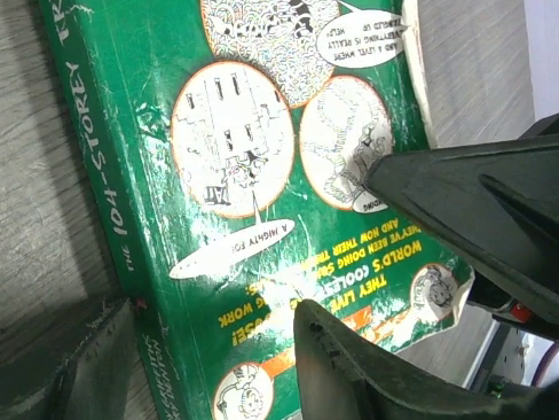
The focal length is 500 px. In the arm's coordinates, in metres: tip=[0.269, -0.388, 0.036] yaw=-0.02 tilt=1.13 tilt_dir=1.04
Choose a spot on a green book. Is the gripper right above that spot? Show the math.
Green book: at (238, 74)
Spot straight below the gripper: (211, 309)
Error right in the image ≈ -0.001 m
Error up in the image ≈ 0.067 m
Image right, in the arm's axes = (cos(yaw), sin(yaw)) = (cos(-0.02), sin(-0.02)) = (1.000, -0.020)
Image up, in the arm's axes = (-sin(yaw), cos(yaw)) = (0.020, 1.000)
Move = error right × image right + error up × image up = -0.001 × (1.000, -0.020) + 0.067 × (0.020, 1.000) = (0.000, 0.067) m
New position = tip + move = (0.269, -0.388) + (0.000, 0.067) = (0.269, -0.321) m
Distance to move = √(0.000² + 0.067²) = 0.067 m
Lined up (within 0.02 m)? 0.067 ≥ 0.02, so no
